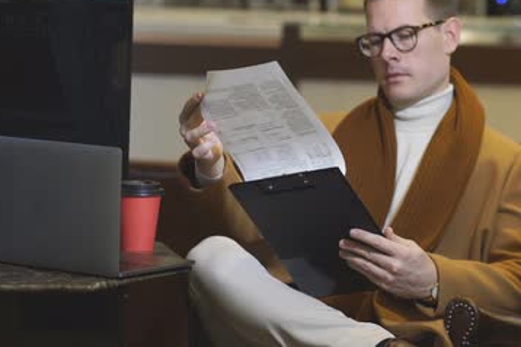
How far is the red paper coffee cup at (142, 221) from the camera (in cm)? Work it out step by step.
Endpoints: (142, 179), (140, 253)
Physical size ≈ 12.7 cm
Size in the image = √((142 − 140)² + (253 − 179)²) = 74 px
Focal length ≈ 1360 px
Distance = focal length × physical size / size in the image = 1360 × 12.7 / 74 = 233.4 cm
